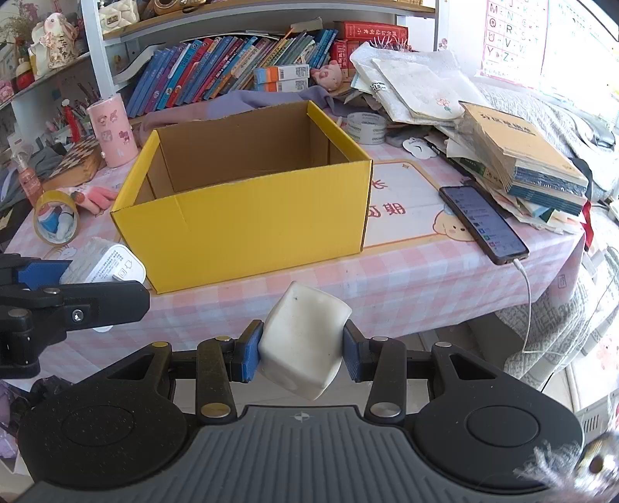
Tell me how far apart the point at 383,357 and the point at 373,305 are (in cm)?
26.2

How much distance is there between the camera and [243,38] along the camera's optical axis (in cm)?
61.1

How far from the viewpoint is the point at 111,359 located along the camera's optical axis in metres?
0.339

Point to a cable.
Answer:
[528,291]

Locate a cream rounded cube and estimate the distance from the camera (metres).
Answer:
[304,344], 0.128 metres

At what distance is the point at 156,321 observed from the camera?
0.289 m

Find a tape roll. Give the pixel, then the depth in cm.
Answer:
(56, 221), 39.0 cm

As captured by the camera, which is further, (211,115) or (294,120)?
(211,115)

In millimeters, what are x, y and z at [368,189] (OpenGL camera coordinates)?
(65, 65, -263)

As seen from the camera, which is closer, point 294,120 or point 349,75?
point 294,120

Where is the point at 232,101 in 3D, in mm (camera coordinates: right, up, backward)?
(-165, 384, -624)

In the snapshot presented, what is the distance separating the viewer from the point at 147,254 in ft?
0.824

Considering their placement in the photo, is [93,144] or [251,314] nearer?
[251,314]

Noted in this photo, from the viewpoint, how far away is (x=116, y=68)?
58.7 cm

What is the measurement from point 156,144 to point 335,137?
24.5cm

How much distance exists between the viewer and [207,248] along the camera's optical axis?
0.265m

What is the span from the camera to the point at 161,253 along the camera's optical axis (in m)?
0.255

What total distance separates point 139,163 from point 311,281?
0.775 feet

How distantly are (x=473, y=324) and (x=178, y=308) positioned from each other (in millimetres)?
1073

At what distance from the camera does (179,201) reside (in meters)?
0.221
